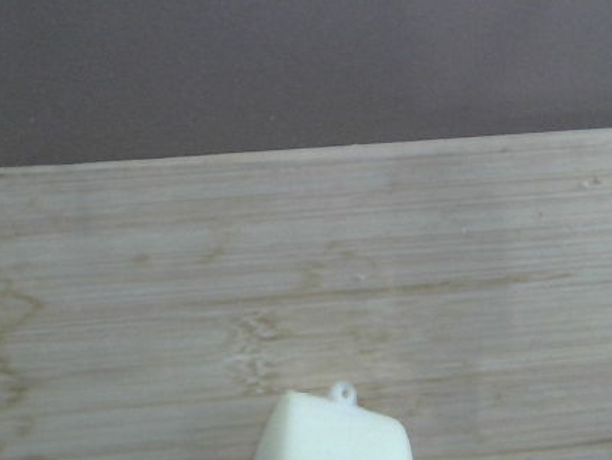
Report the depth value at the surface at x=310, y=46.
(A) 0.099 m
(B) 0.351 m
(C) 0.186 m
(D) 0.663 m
C
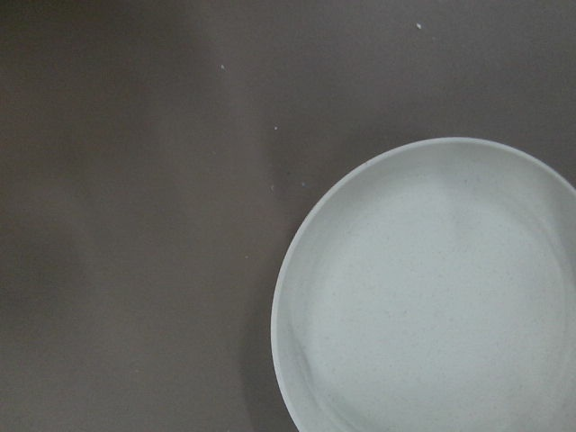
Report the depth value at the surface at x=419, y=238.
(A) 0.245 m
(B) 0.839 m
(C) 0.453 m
A
